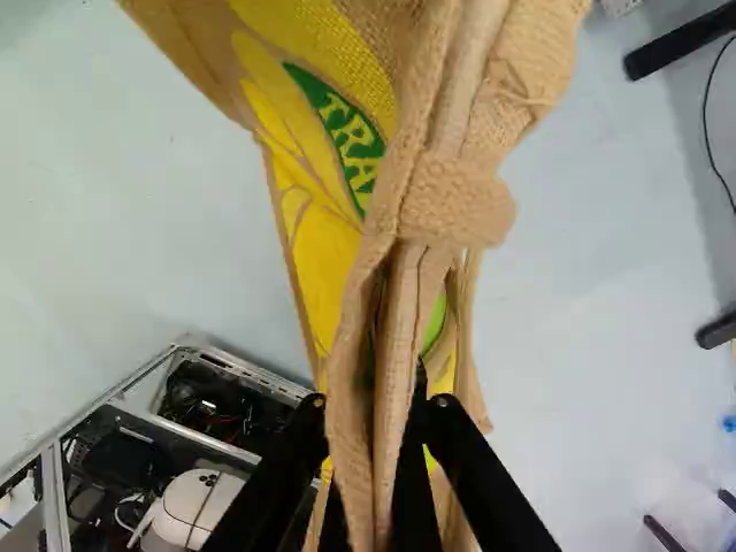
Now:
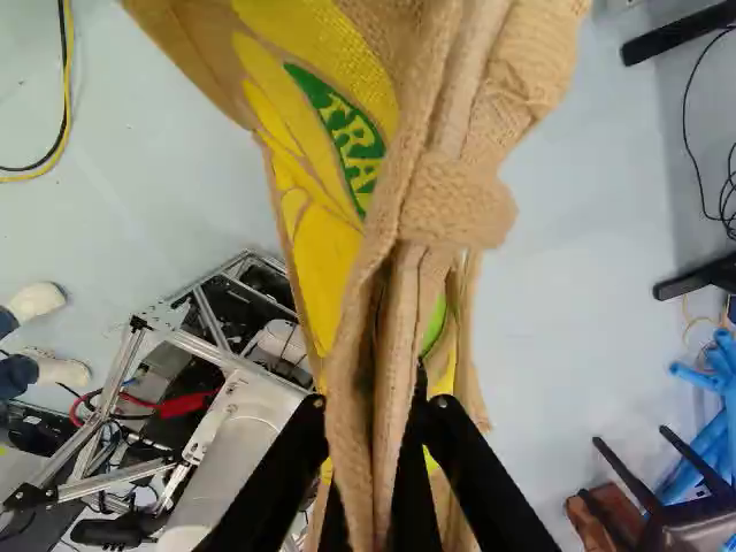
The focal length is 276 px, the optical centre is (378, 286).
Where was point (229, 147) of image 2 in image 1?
[152, 212]
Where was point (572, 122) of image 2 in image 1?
[575, 149]
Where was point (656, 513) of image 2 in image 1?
out of view
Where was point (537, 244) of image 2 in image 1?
[551, 296]
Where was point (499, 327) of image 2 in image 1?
[516, 400]
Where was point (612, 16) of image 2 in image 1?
[608, 24]
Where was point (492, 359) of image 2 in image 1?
[512, 440]
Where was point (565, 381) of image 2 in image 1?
[605, 456]
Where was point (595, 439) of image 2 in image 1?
[646, 519]
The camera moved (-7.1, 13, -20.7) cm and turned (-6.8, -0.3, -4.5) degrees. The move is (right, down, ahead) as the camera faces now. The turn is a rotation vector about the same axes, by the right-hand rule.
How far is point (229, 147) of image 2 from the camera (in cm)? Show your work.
Match in image 1: (152, 212)
Lens distortion: small
Without the rotation = (152, 212) rotated by (6.8, 0.3, 4.5) degrees = (153, 157)
Parallax in x = 153 − 229 = -76 px
Pixels from centre = 153 − 378 = -225 px
Depth = (focal length × move right − pixels from centre × move ahead) / parallax = (276 × (-7.1) − (-225) × (-20.7)) / (-76) = (-1959.6 − 4657.5) / (-76) = -6617.1 / (-76) = 87.1 cm
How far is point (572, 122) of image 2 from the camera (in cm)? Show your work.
Match in image 1: (575, 149)
Lens distortion: small
Without the rotation = (575, 149) rotated by (6.8, 0.3, 4.5) degrees = (603, 122)
Parallax in x = 603 − 572 = 31 px
Pixels from centre = 603 − 378 = 225 px
Depth = (focal length × move right − pixels from centre × move ahead) / parallax = (276 × (-7.1) − 225 × (-20.7)) / 31 = (-1959.6 − (-4657.5)) / 31 = 2697.9 / 31 = 87.0 cm
